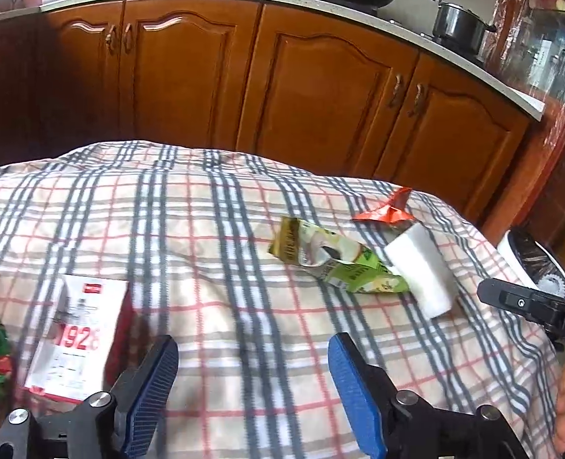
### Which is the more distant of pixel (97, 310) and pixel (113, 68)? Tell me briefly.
Pixel (113, 68).

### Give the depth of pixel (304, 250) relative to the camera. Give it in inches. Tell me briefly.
9.5 inches, roughly.

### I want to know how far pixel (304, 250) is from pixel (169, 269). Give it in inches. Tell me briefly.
Somewhere around 4.2 inches.

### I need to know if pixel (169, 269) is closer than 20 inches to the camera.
yes

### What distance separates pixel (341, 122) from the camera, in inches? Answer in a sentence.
I'd say 34.4 inches.

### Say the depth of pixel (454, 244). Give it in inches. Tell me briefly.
Maybe 14.3 inches.

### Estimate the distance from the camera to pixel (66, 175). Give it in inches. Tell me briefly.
Close to 11.8 inches.

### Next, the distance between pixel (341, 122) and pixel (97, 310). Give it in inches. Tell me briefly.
Looks like 33.7 inches.

